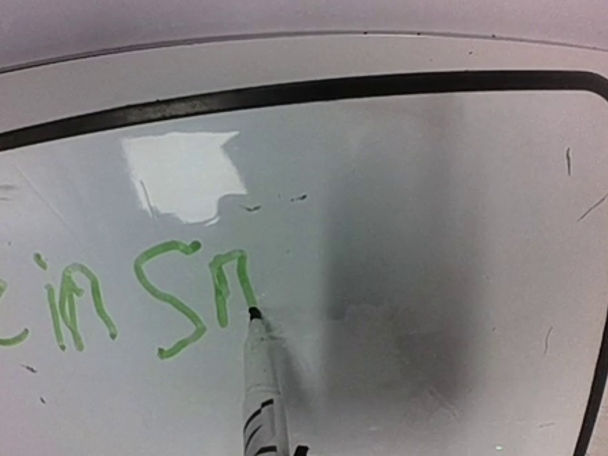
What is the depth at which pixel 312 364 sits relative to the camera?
140mm

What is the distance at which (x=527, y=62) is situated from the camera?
43.9 cm

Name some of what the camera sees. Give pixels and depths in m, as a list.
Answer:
- slim white marker (260, 395): 0.111 m
- thin green handwritten lettering (54, 317): 0.136 m

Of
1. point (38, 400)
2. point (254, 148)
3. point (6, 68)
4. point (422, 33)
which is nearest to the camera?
point (254, 148)

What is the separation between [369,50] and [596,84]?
39.0cm

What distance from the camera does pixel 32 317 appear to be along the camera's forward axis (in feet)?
0.45

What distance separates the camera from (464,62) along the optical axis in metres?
0.45

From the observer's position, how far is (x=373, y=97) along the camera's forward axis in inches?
4.68

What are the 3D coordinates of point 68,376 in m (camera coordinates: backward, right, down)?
(-0.143, -0.080, 0.051)

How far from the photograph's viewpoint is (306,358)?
0.14 meters

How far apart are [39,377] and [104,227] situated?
0.214ft

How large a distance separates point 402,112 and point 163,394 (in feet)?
0.37

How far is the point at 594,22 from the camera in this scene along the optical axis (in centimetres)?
45.3

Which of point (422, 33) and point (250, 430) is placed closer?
point (250, 430)

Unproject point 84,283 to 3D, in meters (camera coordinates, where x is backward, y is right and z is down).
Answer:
(-0.133, -0.066, 0.017)

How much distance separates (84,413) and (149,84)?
0.42 meters

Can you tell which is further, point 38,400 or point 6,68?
point 6,68

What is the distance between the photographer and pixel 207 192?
12.6cm
